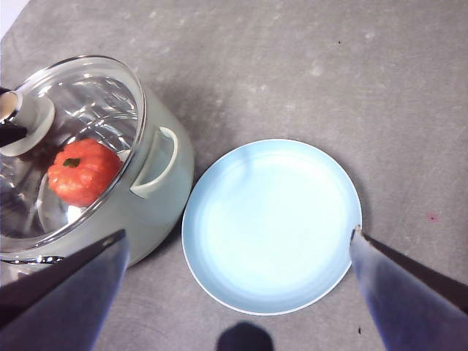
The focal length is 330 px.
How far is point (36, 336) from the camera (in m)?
0.08
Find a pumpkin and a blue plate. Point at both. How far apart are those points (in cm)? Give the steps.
Pumpkin: at (83, 170), depth ≈ 36.3 cm
Blue plate: at (272, 215), depth ≈ 38.4 cm
Difference across the image ≈ 21.6 cm
Depth difference = 38.4 - 36.3 = 2.1 cm
Distance = √(difference across the image² + depth difference²) = √(21.6² + 2.1²) = 21.7 cm
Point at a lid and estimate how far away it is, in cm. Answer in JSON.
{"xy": [95, 91], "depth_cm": 41.3}
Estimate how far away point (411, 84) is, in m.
0.41
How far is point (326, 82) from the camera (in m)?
0.45
